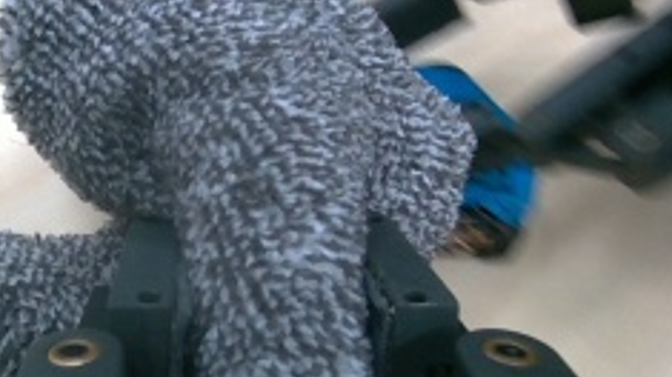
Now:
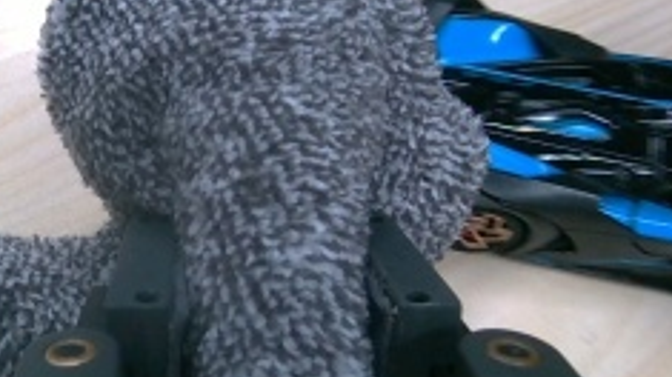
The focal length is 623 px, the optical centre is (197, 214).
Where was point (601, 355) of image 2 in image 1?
hidden
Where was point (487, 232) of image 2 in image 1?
hidden
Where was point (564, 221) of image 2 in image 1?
hidden
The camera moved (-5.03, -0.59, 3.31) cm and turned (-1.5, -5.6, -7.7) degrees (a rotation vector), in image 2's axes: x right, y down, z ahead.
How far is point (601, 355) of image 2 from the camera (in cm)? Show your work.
Match in image 1: hidden, so can't triangulate
Depth by eye ≈ 15.6 cm
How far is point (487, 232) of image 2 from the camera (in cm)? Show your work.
Match in image 1: hidden, so can't triangulate
Depth by eye ≈ 15.8 cm
